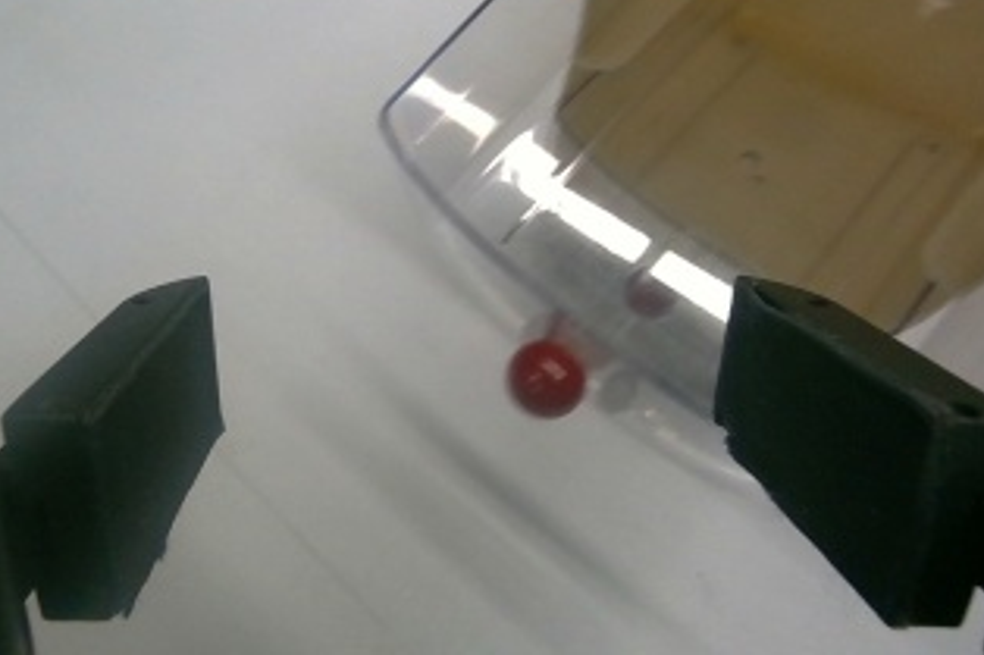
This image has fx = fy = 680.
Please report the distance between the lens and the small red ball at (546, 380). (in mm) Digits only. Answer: 143
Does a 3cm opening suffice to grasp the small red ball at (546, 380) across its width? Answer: yep
